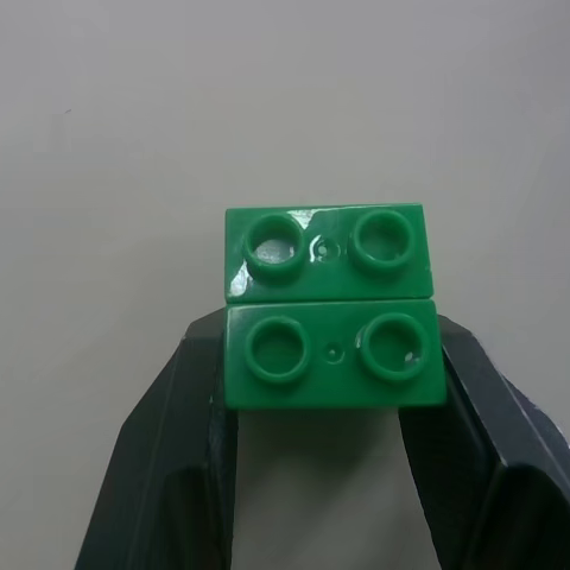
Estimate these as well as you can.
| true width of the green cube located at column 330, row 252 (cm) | 1.6 |
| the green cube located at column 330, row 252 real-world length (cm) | 3.4 |
